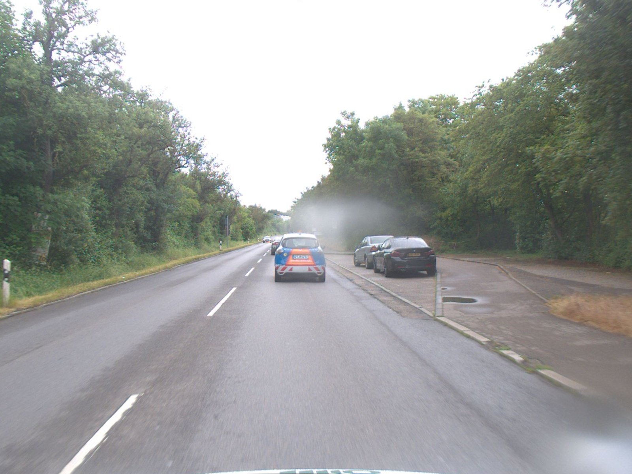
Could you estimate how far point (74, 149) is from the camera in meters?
23.7

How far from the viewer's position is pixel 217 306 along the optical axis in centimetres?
1370

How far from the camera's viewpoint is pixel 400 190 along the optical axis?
2102 inches

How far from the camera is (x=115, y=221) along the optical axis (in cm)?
3326

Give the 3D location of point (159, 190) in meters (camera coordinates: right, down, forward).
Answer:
(-11.00, -3.12, 44.48)

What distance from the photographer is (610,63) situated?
10654 millimetres

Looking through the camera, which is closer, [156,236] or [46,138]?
[46,138]

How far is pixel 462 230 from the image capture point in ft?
190

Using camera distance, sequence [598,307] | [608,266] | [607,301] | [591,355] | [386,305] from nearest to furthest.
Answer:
[591,355] → [598,307] → [607,301] → [386,305] → [608,266]

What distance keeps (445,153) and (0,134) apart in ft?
130

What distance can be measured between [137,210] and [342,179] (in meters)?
26.1

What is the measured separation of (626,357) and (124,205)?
94.9 feet

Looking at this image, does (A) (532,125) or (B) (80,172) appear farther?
(A) (532,125)

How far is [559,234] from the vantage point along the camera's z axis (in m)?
36.9

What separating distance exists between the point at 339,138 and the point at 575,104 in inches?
1760

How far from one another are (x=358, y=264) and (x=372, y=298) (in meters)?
16.0

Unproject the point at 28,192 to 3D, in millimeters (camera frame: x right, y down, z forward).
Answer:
(-9919, -1443, 21728)

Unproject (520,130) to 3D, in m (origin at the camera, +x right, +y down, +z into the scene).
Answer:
(10.39, -5.18, 32.65)

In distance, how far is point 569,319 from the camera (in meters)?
11.5

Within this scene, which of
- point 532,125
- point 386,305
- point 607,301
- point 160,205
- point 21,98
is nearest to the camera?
point 607,301

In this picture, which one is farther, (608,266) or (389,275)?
(608,266)

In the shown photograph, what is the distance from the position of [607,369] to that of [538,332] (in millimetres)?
2674

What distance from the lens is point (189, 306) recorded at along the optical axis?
46.4 feet
